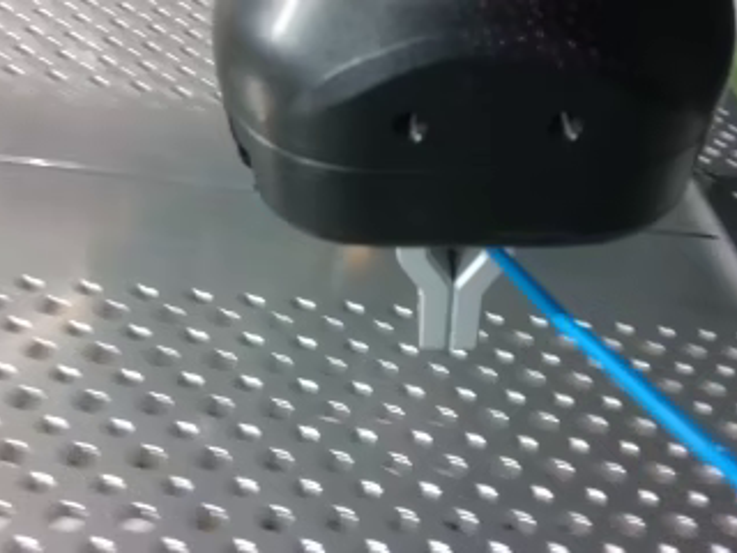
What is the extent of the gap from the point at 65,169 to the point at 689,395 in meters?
0.281

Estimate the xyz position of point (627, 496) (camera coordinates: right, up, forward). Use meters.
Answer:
(0.092, -0.078, 0.242)

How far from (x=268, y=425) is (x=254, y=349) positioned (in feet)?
0.109

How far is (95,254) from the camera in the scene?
28.0cm

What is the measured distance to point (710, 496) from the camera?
9.76 inches

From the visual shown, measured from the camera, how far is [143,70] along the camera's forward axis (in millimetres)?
376

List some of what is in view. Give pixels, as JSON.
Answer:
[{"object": "thin blue cable", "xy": [639, 390]}]

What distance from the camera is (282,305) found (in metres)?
0.278

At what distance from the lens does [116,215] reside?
0.976 feet

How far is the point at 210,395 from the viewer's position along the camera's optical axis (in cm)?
24.4

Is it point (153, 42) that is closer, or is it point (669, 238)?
point (669, 238)

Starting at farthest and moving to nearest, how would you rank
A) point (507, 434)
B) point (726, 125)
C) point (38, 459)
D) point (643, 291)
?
point (726, 125) > point (643, 291) > point (507, 434) > point (38, 459)

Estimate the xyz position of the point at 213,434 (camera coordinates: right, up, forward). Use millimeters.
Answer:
(-52, -52, 233)

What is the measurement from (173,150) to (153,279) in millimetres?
83

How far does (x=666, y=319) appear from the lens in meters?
0.311

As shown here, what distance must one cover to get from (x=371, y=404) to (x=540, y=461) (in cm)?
6.4

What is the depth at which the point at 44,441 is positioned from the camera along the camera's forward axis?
222mm
